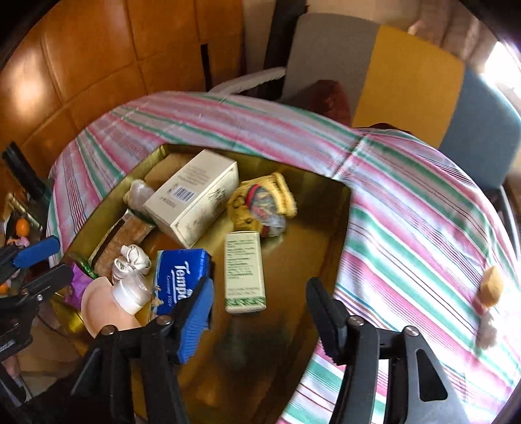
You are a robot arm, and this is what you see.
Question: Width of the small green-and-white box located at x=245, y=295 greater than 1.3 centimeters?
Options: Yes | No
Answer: Yes

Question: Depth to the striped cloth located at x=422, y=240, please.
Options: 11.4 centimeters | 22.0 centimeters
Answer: 22.0 centimeters

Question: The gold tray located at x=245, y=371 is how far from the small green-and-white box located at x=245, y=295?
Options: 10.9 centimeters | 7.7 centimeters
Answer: 7.7 centimeters

